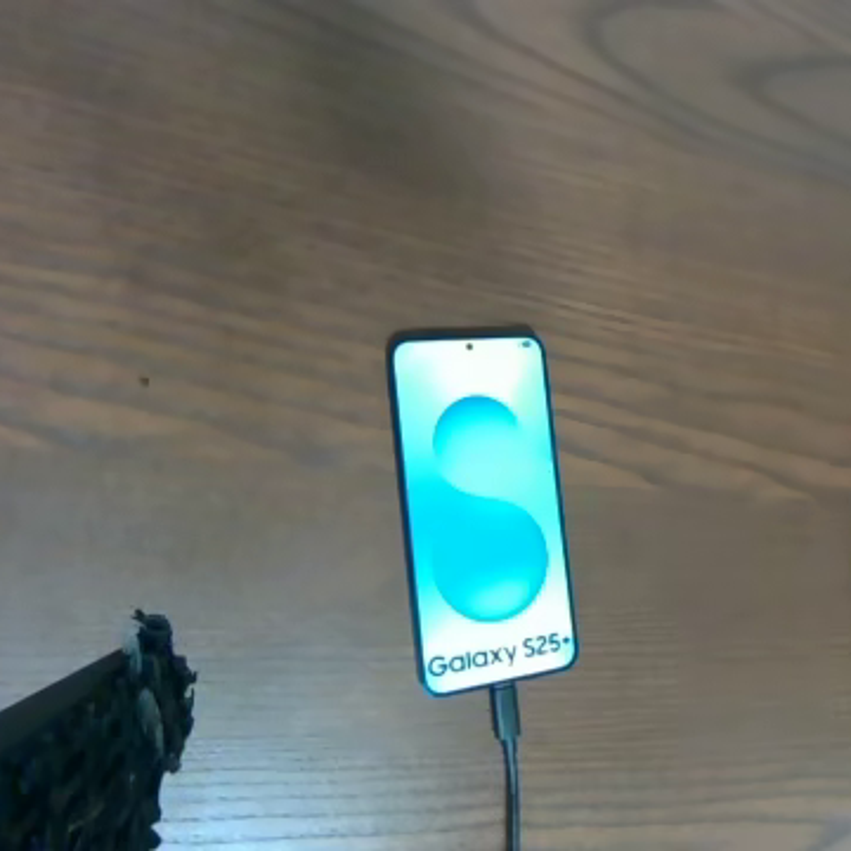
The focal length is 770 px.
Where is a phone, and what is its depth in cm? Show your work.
Pixel: (471, 412)
Endpoints: (461, 330), (500, 682)
Size in the image = sqrt((500 - 461)^2 + (682 - 330)^2) = 354 px
Real size ≈ 15.9 cm
Depth = focal length * real size / size in the image = 770 * 15.9 / 354 = 34.6 cm
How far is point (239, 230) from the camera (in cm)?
32.5
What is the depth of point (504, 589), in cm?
34.4
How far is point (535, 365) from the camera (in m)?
0.363
